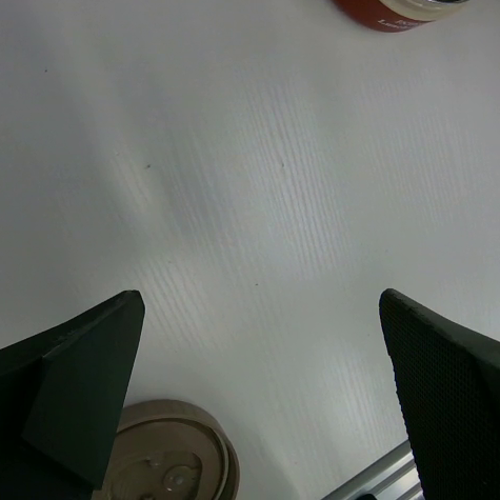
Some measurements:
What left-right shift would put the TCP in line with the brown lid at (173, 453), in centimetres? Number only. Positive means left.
5.6
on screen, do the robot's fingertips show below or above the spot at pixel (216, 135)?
below
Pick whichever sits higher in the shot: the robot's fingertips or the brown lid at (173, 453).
the robot's fingertips
